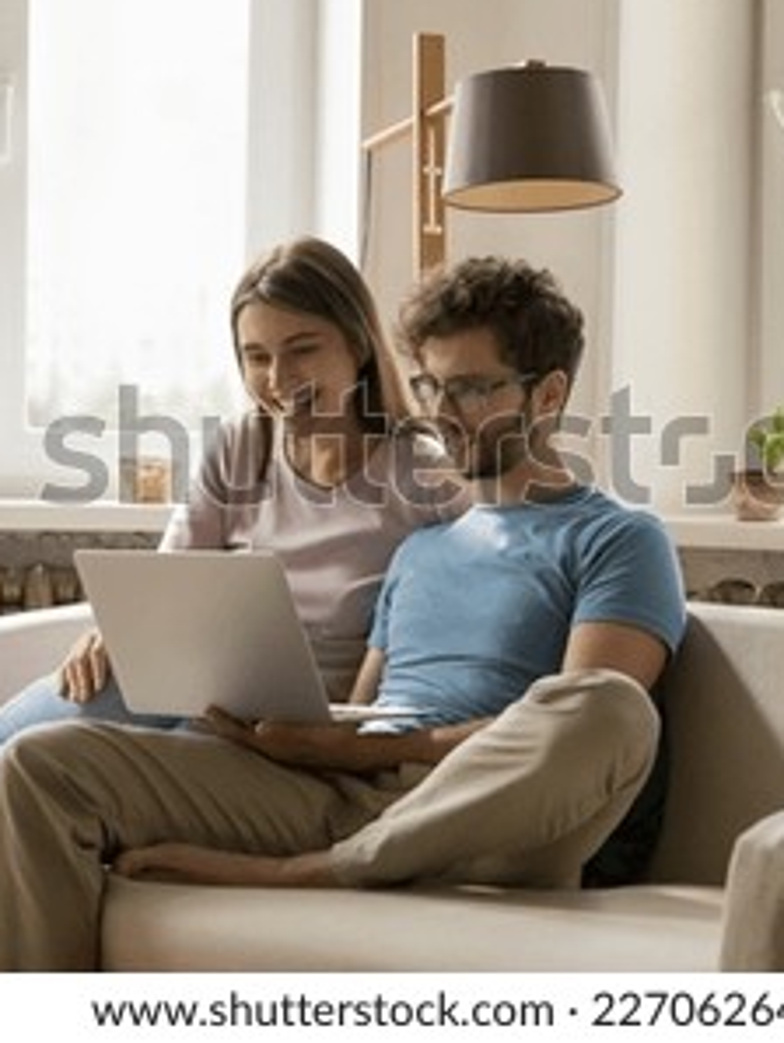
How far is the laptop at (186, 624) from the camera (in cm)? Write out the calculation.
Opposite edges: (75, 553), (328, 716)
Real size ~ 33.2 cm
Size in pixels = sqrt((328 - 75)**2 + (716 - 553)**2) = 301 px
Focal length ~ 2310 px
Depth = focal length * real size / size in pixels = 2310 * 33.2 / 301 = 254.8 cm
